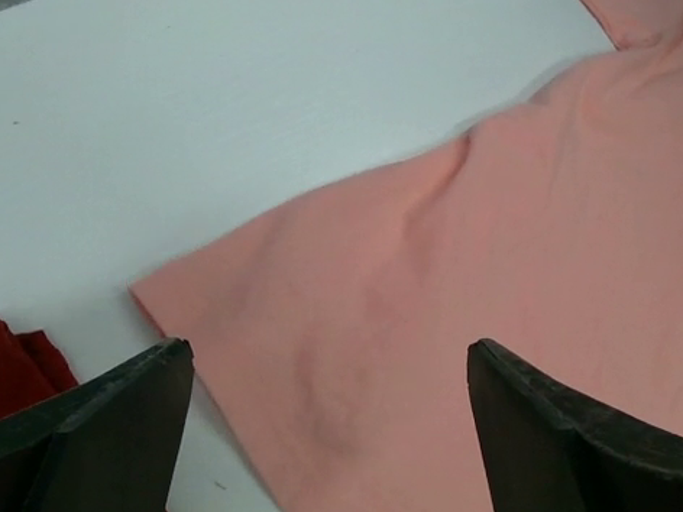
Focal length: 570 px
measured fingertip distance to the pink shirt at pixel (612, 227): 30.2 cm.
